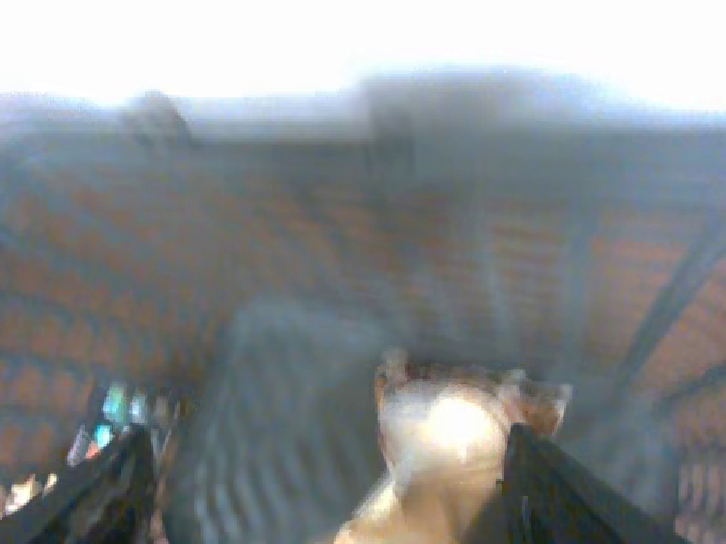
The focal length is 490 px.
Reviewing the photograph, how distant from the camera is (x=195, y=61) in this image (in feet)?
1.325

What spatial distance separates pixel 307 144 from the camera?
184 mm

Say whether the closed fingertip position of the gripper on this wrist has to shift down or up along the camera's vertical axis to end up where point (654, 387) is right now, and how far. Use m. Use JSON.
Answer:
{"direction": "down", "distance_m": 0.035}

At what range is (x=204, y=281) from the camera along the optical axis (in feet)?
1.310

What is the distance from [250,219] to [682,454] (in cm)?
28.0

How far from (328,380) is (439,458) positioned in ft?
0.402

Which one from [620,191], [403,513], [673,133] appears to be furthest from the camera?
[403,513]

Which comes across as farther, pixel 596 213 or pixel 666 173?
pixel 596 213

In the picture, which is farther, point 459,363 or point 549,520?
point 459,363

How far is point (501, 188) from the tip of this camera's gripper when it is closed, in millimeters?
109

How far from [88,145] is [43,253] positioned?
0.100 metres

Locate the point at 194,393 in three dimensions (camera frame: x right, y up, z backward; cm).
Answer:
(-15.2, -11.0, -43.4)

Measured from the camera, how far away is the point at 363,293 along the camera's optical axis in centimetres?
34.0

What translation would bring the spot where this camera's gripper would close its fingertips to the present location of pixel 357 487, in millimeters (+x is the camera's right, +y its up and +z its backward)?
(1, -130, -281)

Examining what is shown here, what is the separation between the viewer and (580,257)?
196 millimetres

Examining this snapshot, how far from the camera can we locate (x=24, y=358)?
0.302 m

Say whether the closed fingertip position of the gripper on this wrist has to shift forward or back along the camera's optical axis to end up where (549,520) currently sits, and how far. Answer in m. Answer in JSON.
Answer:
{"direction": "back", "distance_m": 0.017}

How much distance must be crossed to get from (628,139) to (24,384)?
35.4 centimetres

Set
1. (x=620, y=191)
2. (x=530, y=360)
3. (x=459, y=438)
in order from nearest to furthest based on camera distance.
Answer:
(x=620, y=191) < (x=459, y=438) < (x=530, y=360)

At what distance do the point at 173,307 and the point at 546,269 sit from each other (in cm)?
29.6

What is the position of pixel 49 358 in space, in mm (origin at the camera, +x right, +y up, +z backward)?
(-211, -59, -316)

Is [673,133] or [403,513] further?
[403,513]

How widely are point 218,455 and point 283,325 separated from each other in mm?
127

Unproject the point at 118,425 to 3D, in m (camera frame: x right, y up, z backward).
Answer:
(-0.190, -0.119, -0.369)

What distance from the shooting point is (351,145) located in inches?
6.93

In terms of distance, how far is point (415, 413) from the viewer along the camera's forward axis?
0.348 m

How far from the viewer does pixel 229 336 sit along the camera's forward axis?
1.484ft
